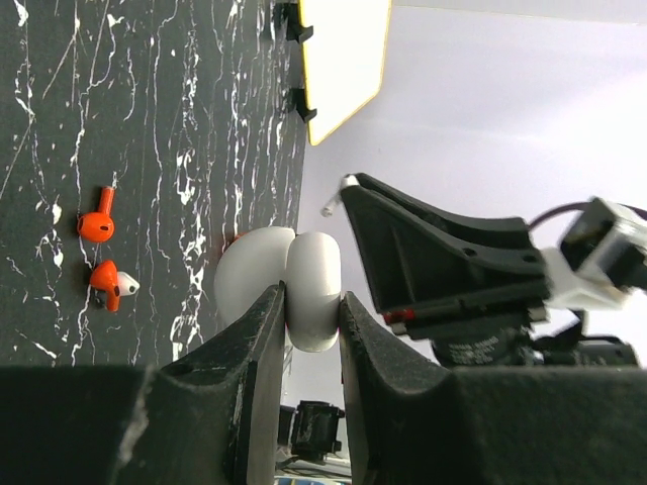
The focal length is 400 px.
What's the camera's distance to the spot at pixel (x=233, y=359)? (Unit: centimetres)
~8.0 centimetres
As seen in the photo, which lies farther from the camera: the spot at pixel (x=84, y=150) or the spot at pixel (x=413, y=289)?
The spot at pixel (x=413, y=289)
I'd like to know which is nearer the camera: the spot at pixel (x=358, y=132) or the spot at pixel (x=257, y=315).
The spot at pixel (x=257, y=315)
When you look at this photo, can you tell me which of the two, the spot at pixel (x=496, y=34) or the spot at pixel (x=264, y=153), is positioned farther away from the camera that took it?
The spot at pixel (x=496, y=34)
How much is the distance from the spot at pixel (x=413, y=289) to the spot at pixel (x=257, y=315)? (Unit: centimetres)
~15.3 centimetres
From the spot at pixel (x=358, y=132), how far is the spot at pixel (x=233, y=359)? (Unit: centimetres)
~81.5 centimetres
